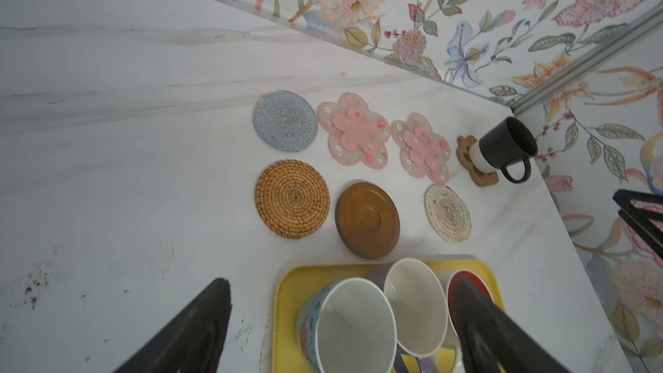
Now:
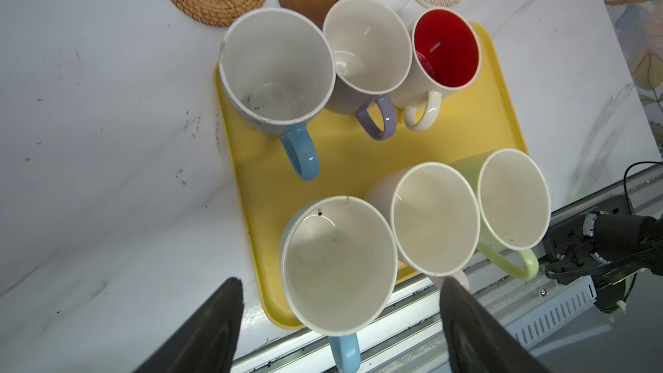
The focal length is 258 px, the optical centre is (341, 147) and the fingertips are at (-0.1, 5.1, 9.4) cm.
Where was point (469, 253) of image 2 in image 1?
out of view
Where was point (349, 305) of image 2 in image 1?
out of view
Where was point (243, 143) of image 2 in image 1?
[283, 364]
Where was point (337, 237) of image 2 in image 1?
out of view
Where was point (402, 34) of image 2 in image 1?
[441, 298]
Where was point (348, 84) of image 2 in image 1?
[400, 346]
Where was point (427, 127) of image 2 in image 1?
out of view
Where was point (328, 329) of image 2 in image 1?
out of view
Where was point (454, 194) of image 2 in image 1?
out of view
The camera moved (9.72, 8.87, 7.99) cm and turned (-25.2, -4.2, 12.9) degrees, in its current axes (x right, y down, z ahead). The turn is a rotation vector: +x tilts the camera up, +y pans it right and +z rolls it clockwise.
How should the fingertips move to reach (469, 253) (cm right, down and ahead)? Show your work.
Same point in image 1: out of view, so can't triangulate
Depth ≈ 20.3 cm
Right of the camera ≈ 10.1 cm
Down from the camera ≈ 7.8 cm
Offset = (right, down, depth) - fingertips = (10.1, 7.8, 20.3) - (-0.1, 5.1, 9.4) = (10.2, 2.7, 10.9) cm
Would the fingertips close on that exact spot? no
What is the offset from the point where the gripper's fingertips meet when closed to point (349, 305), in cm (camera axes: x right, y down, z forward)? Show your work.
Same point in image 1: out of view, so can't triangulate
Depth ≈ 18.9 cm
Right of the camera ≈ 0.6 cm
Down from the camera ≈ 10.8 cm
Offset = (right, down, depth) - fingertips = (0.6, 10.8, 18.9) - (-0.1, 5.1, 9.4) = (0.7, 5.7, 9.5) cm
Would the fingertips close on that exact spot? no
